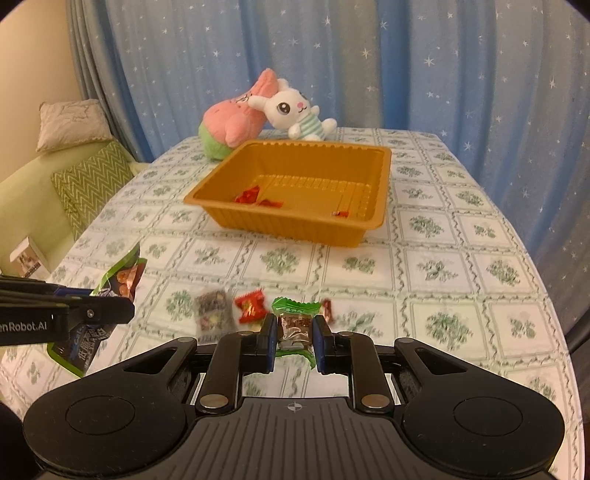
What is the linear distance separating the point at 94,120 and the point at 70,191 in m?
0.42

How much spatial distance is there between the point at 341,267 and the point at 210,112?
481 mm

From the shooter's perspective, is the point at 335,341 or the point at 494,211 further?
the point at 494,211

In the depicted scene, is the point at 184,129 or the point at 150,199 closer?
the point at 150,199

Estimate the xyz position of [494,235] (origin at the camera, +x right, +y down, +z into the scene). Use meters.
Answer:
(0.305, -0.031, 0.339)

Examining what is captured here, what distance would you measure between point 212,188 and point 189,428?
1.312 ft

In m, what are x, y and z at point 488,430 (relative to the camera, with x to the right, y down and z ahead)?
(0.041, 0.037, 0.038)

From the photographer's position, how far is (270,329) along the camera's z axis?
0.347ft

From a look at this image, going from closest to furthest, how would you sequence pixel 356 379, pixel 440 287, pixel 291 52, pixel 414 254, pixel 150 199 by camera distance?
1. pixel 356 379
2. pixel 440 287
3. pixel 414 254
4. pixel 150 199
5. pixel 291 52

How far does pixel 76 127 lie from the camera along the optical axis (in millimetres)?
945

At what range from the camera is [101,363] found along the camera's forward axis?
25.0 cm

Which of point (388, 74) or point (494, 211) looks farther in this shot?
point (388, 74)

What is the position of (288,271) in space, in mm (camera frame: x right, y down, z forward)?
(-6, 19, 333)

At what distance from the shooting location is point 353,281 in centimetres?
31.1

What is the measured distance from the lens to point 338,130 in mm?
705

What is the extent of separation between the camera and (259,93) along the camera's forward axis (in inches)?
21.31

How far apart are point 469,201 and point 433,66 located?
472 mm

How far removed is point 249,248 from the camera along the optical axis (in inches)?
14.61

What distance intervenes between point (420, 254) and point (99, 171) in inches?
53.02

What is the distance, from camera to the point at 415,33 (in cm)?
52.2

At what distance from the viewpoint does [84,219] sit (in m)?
1.01

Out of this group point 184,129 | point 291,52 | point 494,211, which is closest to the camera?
point 494,211
